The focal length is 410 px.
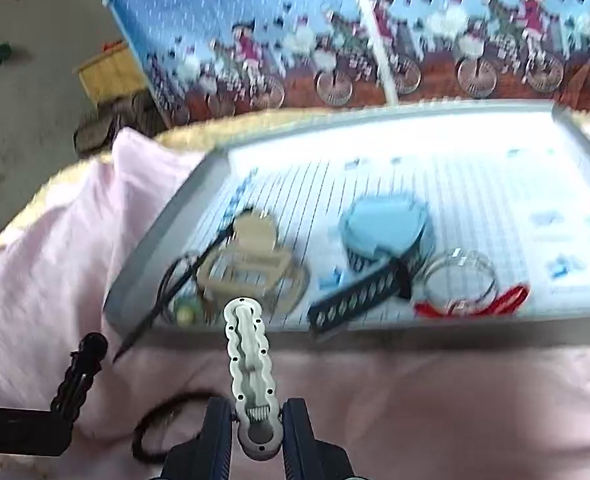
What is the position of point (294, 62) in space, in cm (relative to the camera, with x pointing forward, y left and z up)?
(100.0, -0.7, 46.6)

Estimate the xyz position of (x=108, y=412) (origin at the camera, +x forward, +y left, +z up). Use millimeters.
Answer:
(207, 109, -99)

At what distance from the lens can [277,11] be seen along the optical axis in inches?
36.39

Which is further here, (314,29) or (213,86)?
(213,86)

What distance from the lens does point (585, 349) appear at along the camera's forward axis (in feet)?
0.517

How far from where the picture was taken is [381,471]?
14.3cm

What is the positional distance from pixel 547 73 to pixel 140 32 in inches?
44.00

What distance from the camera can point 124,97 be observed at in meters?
1.365

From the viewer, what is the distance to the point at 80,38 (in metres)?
2.107

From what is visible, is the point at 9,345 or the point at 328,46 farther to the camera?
the point at 328,46

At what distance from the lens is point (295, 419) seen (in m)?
0.099

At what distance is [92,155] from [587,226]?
4.761ft

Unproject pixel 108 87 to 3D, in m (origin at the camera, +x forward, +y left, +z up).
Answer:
(1.467, 0.733, 0.649)

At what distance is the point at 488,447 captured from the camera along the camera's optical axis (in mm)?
136

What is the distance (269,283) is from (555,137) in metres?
0.289

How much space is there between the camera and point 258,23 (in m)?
0.961

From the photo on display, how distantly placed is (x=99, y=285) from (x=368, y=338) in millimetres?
226

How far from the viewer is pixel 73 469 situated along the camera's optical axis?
6.03 inches

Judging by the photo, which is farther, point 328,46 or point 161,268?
point 328,46

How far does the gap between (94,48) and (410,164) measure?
2.604 meters

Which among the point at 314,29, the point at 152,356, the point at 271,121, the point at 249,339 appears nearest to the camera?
the point at 249,339

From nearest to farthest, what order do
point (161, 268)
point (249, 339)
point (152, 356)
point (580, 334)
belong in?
point (249, 339) → point (580, 334) → point (152, 356) → point (161, 268)

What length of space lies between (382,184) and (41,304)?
0.990ft
